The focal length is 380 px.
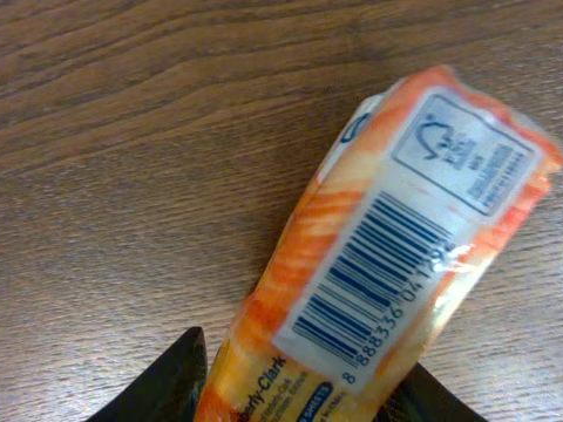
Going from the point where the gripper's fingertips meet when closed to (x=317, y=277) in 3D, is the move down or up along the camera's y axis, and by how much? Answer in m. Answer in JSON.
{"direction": "up", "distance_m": 0.022}

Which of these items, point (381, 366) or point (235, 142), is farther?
point (235, 142)

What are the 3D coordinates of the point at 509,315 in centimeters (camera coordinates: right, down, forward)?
(6.8, 3.1, 11.1)

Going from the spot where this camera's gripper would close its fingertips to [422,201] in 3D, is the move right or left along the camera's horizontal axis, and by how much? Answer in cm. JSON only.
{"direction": "right", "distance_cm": 2.4}

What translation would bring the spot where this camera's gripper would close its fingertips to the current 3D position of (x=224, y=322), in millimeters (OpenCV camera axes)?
(-18, 1, 22)

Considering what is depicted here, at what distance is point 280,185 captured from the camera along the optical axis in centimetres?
10.8

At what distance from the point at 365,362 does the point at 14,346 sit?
4.65 inches

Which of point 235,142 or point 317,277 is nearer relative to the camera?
point 317,277

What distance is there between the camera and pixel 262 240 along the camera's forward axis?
111mm

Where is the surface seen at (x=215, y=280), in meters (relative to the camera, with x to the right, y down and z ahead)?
(-0.020, 0.021, 0.115)

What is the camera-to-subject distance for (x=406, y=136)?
0.065m

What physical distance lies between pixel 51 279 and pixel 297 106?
9.2 cm

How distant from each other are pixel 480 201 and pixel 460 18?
5.9 cm

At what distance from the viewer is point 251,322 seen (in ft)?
0.238

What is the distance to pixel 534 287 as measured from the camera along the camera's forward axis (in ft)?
0.358

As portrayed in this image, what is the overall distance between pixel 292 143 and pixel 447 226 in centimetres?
5.2

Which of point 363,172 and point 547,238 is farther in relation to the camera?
point 547,238

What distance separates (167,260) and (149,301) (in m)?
0.015

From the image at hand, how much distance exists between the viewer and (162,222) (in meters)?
0.112

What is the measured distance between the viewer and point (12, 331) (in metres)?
0.123

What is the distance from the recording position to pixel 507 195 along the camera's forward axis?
0.064 meters

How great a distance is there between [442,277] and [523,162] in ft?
0.079

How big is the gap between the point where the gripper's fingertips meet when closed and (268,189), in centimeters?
4.2

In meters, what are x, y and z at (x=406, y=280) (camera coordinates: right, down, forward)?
(0.022, 0.012, 0.065)

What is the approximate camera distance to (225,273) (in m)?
0.114
